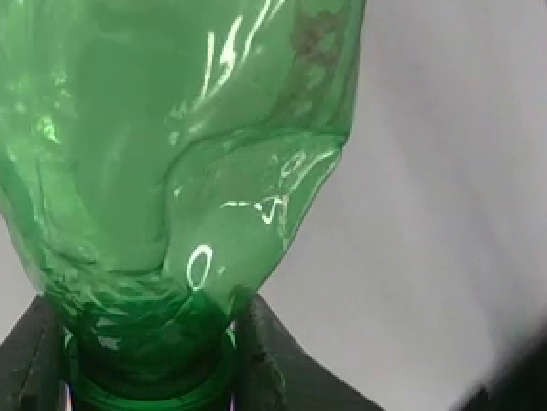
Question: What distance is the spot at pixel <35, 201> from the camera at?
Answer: Approximately 98 millimeters.

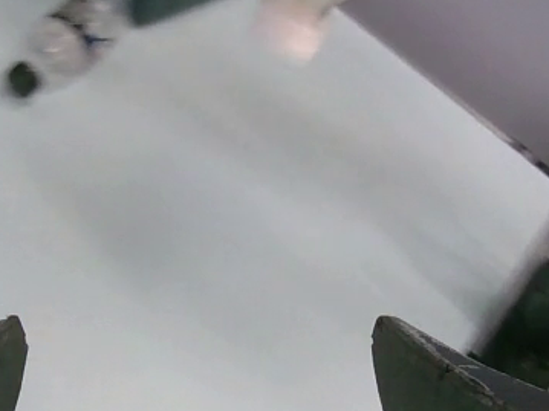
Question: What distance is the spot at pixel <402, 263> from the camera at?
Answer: Approximately 602 millimeters.

